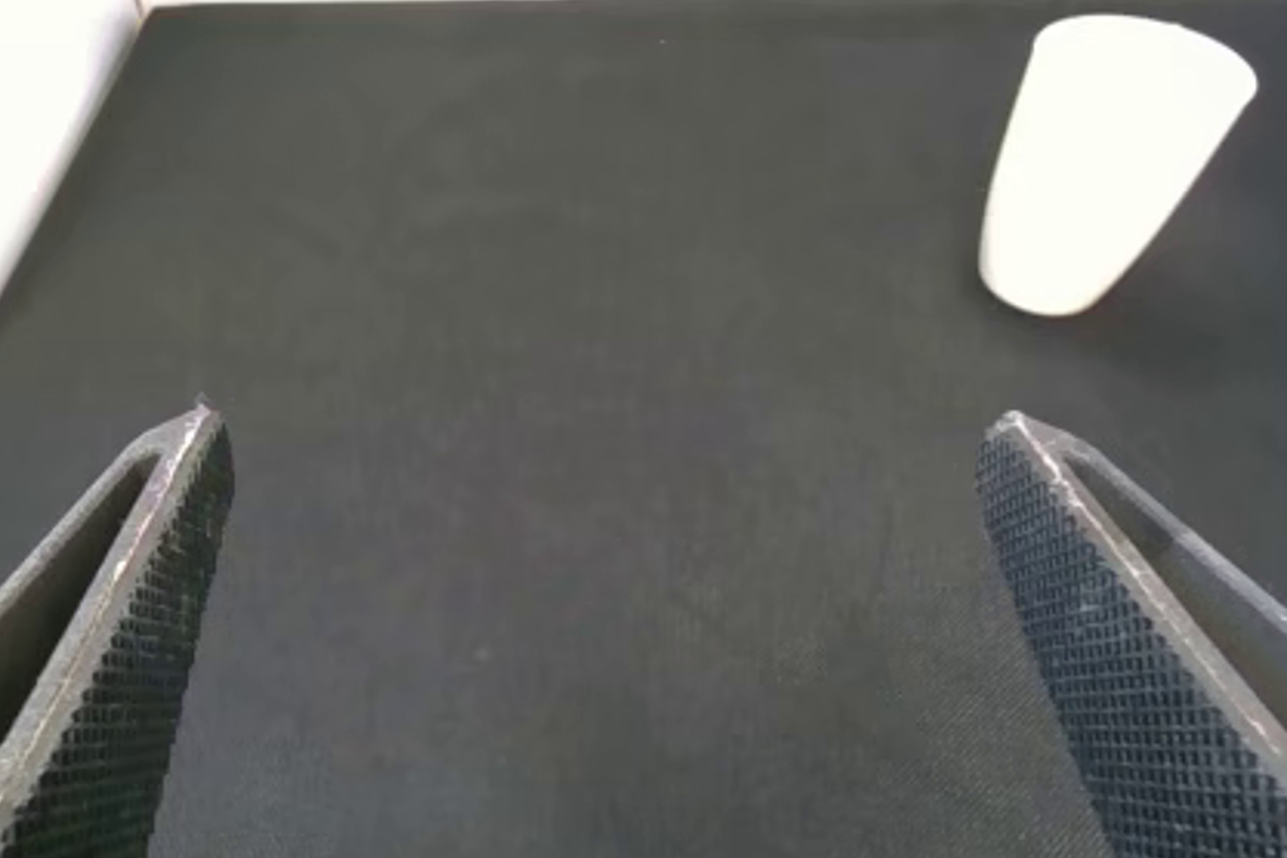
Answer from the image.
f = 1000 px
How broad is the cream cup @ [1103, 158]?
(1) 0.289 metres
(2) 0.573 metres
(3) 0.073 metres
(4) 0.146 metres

(3)

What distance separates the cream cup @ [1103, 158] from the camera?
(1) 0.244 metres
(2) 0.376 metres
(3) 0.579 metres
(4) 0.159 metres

(2)

